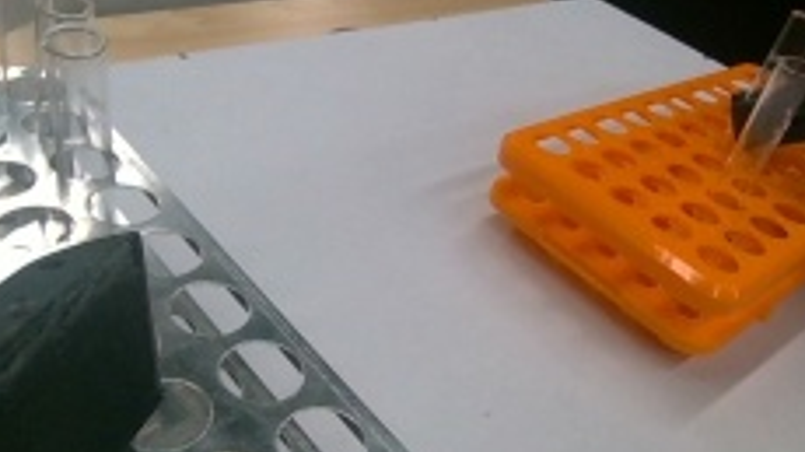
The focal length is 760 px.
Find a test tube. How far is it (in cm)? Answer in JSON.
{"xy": [789, 78], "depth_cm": 33.5}
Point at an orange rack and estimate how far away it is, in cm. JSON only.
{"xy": [691, 236], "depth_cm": 30.6}
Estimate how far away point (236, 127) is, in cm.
38.7
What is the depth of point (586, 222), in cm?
31.3
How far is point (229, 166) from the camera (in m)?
0.358
